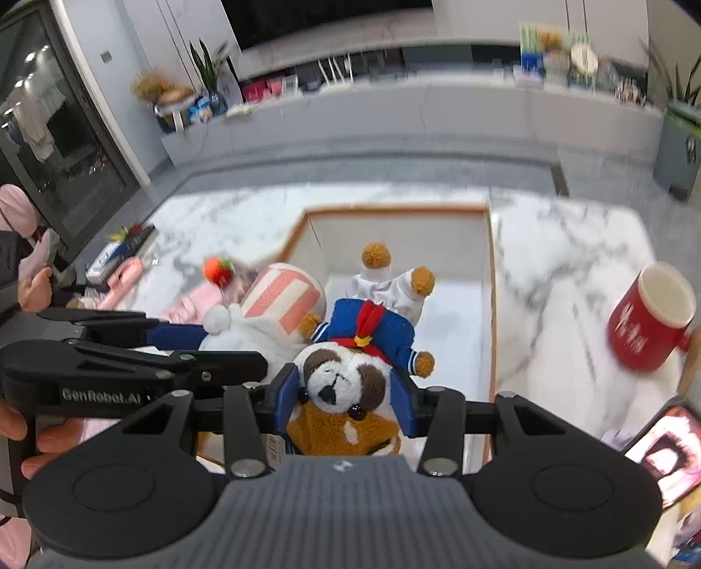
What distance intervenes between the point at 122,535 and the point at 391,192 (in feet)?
1.894

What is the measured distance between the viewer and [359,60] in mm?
1464

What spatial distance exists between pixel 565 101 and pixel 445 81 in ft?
1.820

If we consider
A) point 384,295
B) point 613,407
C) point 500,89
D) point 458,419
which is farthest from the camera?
point 500,89

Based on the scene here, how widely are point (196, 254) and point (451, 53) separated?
1543 millimetres

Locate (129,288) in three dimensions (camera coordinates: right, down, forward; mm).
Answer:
(-472, -19, 584)

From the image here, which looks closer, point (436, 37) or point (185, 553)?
point (185, 553)

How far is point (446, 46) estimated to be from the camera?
123.1cm

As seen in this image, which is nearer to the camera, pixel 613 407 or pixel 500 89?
pixel 613 407

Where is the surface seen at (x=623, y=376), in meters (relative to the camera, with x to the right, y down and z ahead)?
(0.289, 0.084, 0.252)

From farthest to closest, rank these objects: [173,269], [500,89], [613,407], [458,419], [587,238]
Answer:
1. [500,89]
2. [173,269]
3. [587,238]
4. [613,407]
5. [458,419]

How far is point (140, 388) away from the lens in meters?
0.117

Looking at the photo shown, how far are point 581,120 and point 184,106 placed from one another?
2840 mm

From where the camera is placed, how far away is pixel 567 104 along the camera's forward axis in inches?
39.49

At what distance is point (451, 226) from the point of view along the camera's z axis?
1.072 feet

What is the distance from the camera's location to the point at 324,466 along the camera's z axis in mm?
56

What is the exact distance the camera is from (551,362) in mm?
293

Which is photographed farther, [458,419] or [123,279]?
[123,279]

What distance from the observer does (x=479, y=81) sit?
1.159 meters

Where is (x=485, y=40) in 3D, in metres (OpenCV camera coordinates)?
(0.625, -1.193, 1.085)

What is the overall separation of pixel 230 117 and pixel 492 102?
5.865ft

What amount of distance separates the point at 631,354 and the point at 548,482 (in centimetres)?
30.3

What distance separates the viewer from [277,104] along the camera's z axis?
5.852ft
